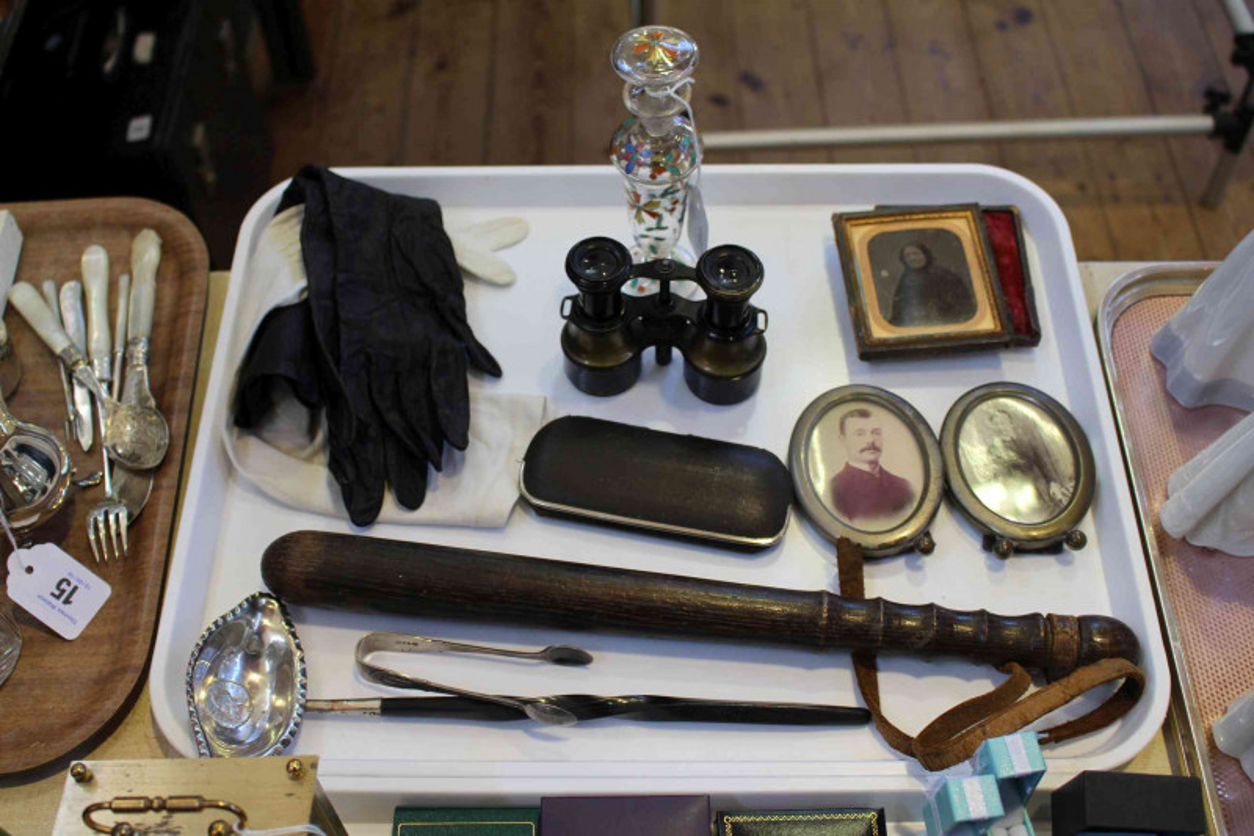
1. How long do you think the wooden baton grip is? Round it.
Approx. 43 cm.
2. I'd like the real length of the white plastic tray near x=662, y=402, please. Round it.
Approx. 50 cm.
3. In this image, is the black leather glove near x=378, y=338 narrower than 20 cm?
Yes.
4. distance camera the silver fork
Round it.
Approx. 94 cm.
